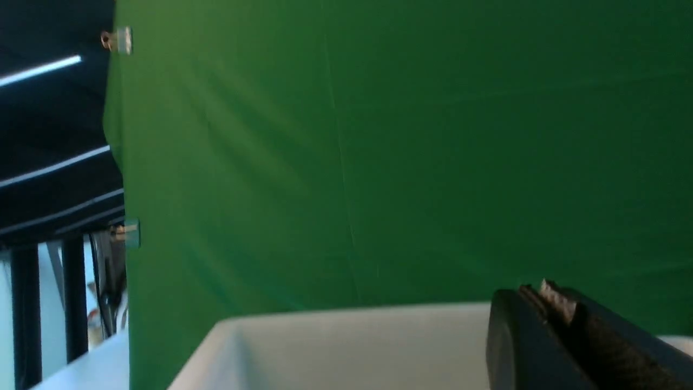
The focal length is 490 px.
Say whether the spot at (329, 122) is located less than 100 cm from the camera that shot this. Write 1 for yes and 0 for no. 1
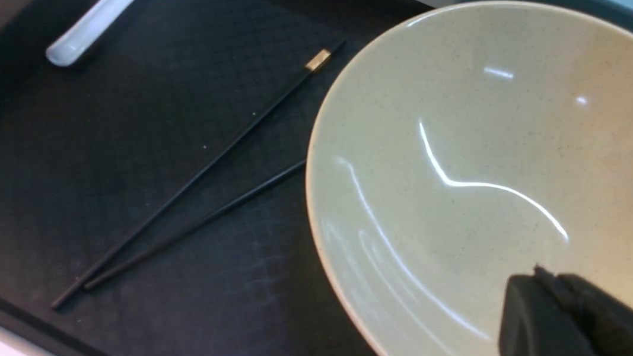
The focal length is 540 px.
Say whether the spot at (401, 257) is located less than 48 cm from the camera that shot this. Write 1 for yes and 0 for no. 1
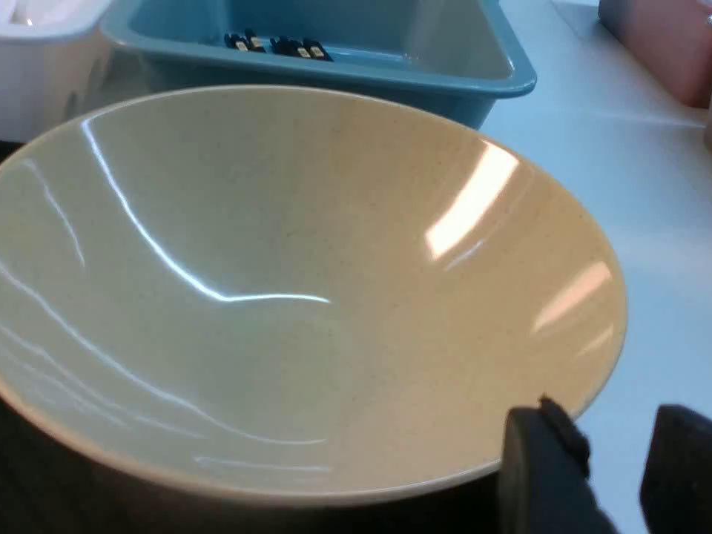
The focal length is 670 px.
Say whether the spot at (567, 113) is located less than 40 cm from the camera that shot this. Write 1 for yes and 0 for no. 0
